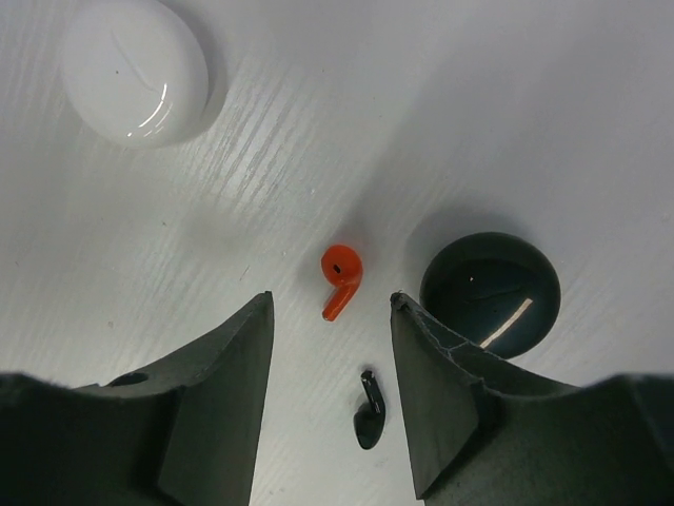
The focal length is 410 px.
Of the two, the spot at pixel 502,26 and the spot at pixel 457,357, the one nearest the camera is the spot at pixel 457,357.
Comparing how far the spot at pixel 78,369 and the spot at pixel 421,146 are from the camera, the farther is the spot at pixel 78,369.
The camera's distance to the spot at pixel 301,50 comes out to 14.2 cm.
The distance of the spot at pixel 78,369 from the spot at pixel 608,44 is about 25.3 cm.
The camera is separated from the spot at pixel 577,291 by 15.8 cm.
